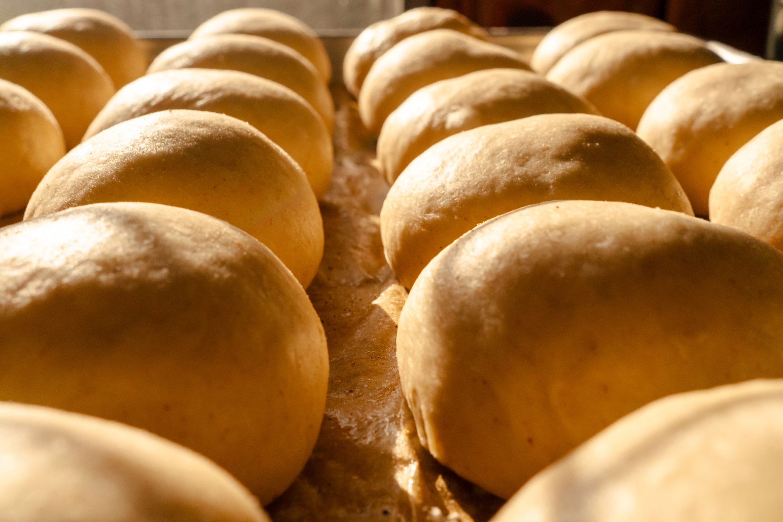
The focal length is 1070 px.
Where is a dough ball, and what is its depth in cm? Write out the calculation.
Pixel: (516, 180)
Endpoints: (380, 213), (650, 149)
Apparent span = sqrt((650 - 380)**2 + (213 - 149)**2) = 277 px
Real span ~ 9.0 cm
Depth = focal length * real span / apparent span = 1070 * 9.0 / 277 = 34.8 cm
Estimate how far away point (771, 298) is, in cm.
27.2
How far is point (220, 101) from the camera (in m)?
0.41
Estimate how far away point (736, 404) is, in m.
0.23
